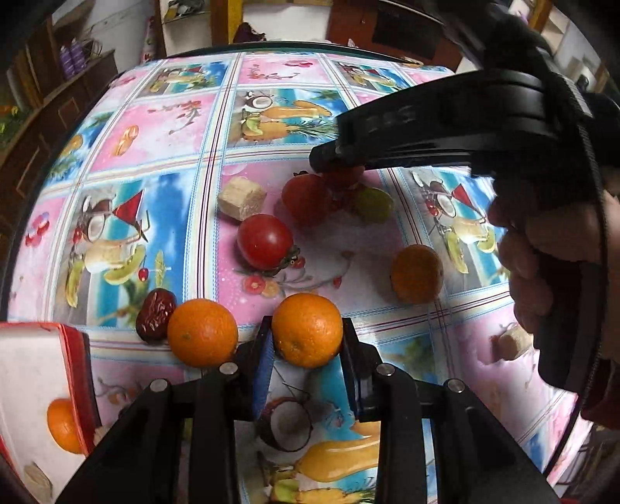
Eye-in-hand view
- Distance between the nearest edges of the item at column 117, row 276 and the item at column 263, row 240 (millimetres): 68 millimeters
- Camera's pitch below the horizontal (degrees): 63 deg
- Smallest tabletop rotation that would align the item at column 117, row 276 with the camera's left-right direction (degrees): 42 deg
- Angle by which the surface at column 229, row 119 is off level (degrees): 0 deg
